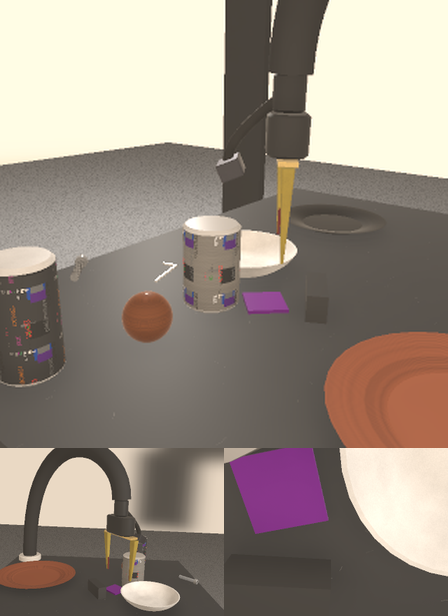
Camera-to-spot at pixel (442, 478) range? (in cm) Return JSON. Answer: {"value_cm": 15.9}
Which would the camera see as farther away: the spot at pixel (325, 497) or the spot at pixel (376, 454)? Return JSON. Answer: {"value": "spot at pixel (325, 497)"}
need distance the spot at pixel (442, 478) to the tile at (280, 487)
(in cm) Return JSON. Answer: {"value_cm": 10.6}
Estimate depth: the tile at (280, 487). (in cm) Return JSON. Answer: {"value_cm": 16.0}
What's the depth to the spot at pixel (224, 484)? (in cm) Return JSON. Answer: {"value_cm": 16.3}
